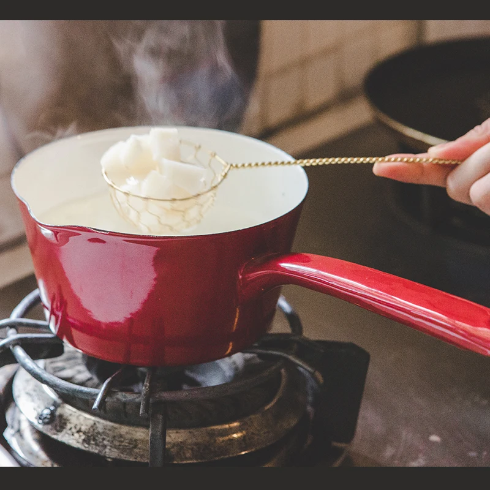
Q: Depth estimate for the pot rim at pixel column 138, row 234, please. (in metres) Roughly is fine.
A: 0.45
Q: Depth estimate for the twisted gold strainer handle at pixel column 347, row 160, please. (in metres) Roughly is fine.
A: 0.52
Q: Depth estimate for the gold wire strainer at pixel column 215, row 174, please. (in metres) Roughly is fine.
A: 0.56
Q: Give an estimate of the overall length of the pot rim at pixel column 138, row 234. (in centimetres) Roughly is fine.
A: 15
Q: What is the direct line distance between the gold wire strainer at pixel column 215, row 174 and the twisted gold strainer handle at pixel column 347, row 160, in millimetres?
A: 85
